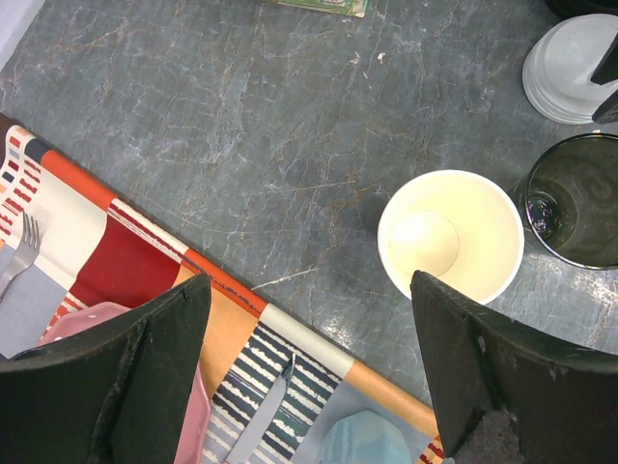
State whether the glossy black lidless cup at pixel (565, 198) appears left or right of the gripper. Right
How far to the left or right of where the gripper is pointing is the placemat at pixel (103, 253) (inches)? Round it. 8 in to the left
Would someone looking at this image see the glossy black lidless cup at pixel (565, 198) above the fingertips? Yes
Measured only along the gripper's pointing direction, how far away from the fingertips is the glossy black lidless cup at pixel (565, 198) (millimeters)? About 147 mm
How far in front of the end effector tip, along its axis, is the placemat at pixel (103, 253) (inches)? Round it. About 6 in
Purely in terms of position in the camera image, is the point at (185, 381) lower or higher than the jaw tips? Lower
